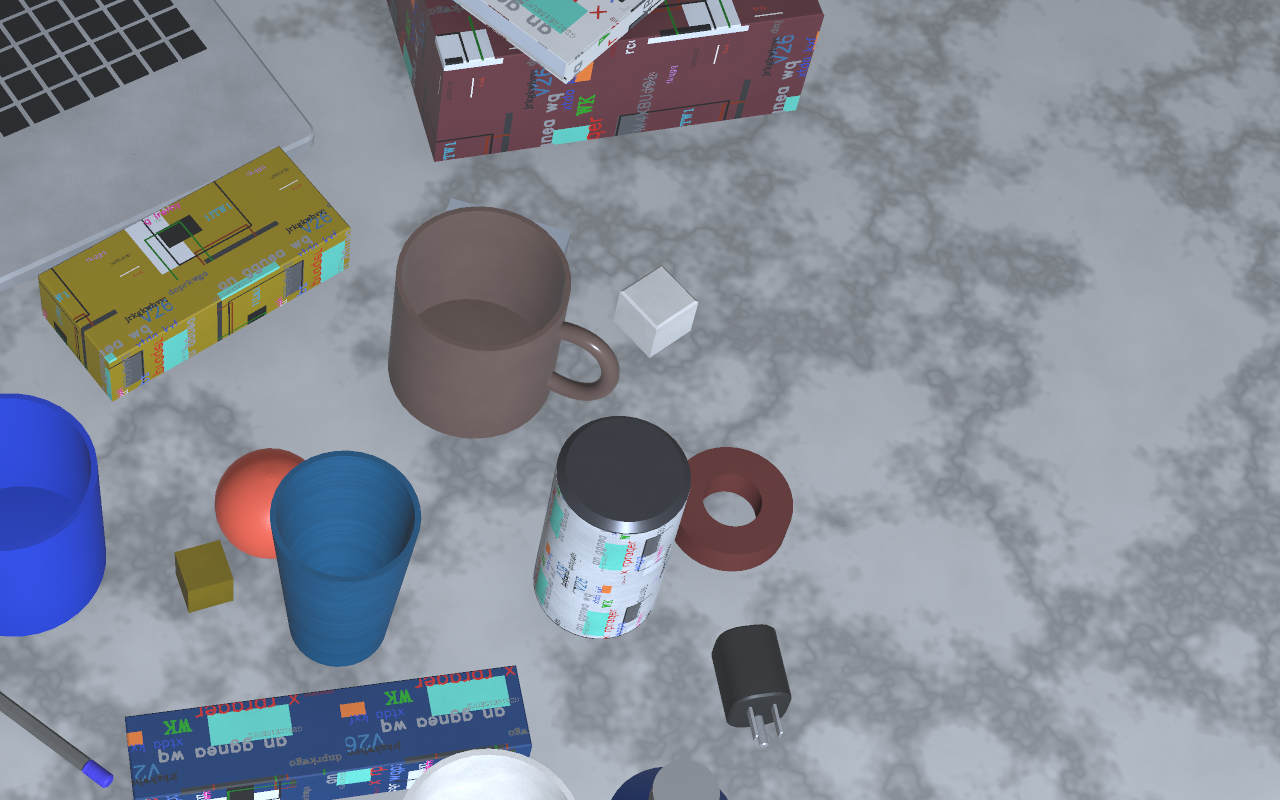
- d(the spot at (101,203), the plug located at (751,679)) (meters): 0.45
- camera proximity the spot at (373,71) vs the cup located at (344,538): cup located at (344,538)
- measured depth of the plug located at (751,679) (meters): 1.24
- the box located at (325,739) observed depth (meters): 1.20
